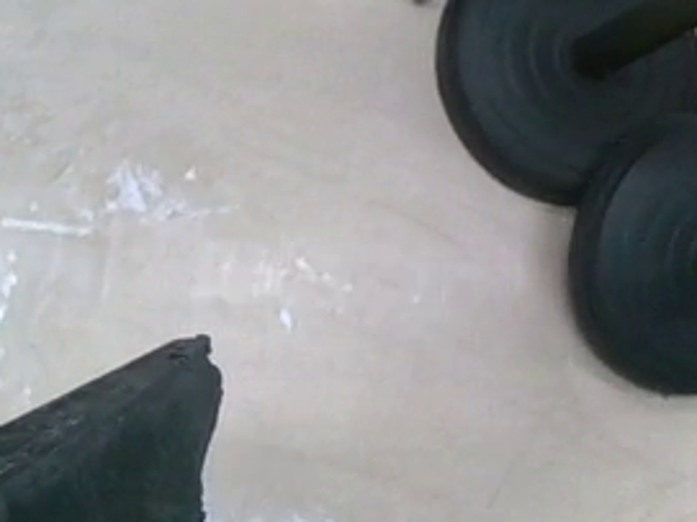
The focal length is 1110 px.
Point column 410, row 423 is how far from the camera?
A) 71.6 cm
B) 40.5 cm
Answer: B)
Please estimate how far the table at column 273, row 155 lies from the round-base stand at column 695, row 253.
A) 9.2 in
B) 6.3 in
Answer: B)
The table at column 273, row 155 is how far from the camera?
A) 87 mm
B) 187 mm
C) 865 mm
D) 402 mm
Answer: D)
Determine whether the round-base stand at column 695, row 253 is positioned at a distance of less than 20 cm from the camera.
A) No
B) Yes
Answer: A)
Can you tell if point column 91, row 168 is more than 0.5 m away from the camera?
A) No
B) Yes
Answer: A)
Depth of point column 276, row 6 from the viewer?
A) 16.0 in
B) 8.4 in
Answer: A)
